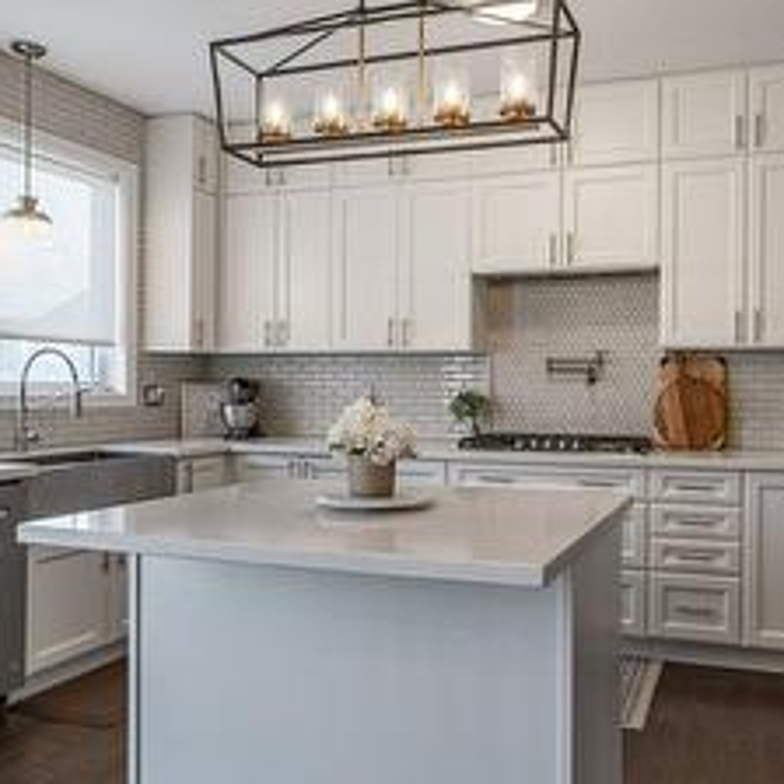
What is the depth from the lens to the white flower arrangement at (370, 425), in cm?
218.4
